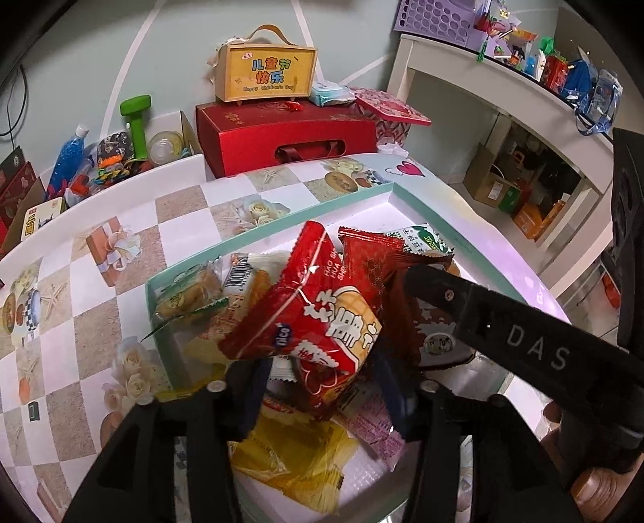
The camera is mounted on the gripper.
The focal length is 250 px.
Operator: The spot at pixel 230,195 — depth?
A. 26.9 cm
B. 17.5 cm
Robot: A. 26.9 cm
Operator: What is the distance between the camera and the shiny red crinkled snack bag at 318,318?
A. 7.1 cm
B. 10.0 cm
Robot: B. 10.0 cm
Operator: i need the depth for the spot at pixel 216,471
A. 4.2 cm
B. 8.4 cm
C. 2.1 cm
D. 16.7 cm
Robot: A. 4.2 cm
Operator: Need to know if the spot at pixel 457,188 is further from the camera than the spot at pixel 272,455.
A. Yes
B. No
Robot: A. Yes
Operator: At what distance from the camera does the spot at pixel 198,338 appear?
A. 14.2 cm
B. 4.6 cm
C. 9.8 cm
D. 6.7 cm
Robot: A. 14.2 cm
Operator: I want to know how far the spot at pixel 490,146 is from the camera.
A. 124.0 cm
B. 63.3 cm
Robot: A. 124.0 cm
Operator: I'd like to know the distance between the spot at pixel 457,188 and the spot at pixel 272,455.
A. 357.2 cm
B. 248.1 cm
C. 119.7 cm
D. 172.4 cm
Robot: D. 172.4 cm
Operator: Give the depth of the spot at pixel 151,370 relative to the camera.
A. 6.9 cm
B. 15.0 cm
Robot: B. 15.0 cm
